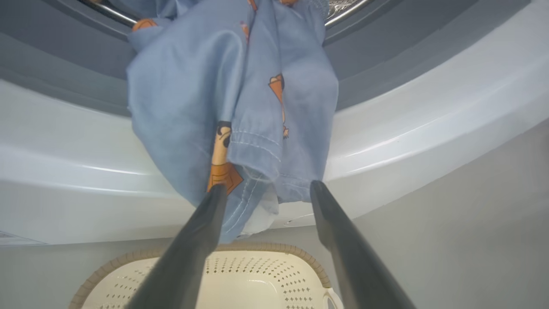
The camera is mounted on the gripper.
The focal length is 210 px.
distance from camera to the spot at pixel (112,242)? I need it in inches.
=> I'd estimate 13.6 in.
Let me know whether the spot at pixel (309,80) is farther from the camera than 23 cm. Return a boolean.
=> False
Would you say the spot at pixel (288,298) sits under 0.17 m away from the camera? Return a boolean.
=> False
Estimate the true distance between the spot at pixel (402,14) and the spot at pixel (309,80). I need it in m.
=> Estimated: 0.080 m.
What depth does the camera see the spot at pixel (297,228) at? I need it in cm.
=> The depth is 40.9 cm.
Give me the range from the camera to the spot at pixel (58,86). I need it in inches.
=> I'd estimate 4.1 in.
